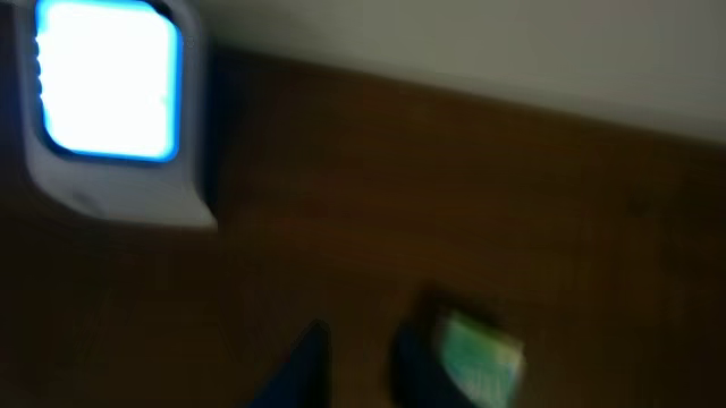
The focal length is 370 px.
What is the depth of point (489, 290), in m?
0.257
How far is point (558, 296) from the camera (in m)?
0.259
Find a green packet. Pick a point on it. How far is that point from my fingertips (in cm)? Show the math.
Where the fingertips would meet: pixel (358, 337), depth ≈ 9.5 cm
Green packet: pixel (480, 353), depth ≈ 24.1 cm
Forward = object depth − fingertip depth = 24.1 − 9.5 = 14.6 cm
Right of the fingertips ≈ 8.0 cm
Down from the fingertips ≈ 6.4 cm
Distance = √(forward² + right² + down²) = √(14.6² + 8.0² + 6.4²) = 17.8 cm
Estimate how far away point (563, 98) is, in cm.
28.8
